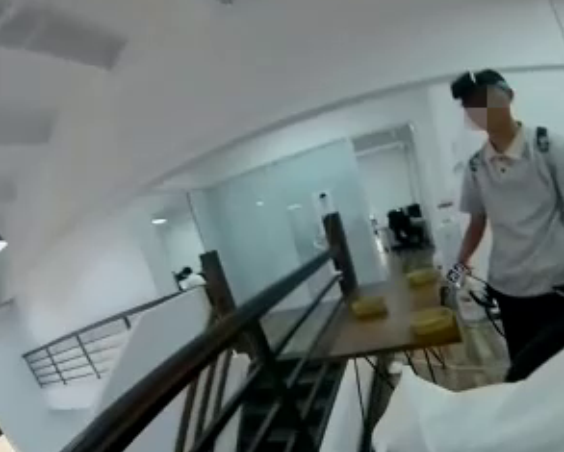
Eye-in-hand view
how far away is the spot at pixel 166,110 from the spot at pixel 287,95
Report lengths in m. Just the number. 1.26
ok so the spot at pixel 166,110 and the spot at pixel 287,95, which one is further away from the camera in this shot spot at pixel 166,110
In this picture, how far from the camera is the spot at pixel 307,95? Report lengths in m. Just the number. 2.53
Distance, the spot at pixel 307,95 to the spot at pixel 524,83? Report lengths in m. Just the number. 1.78
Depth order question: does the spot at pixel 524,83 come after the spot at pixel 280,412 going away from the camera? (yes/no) Yes.
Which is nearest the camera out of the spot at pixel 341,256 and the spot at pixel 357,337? spot at pixel 357,337
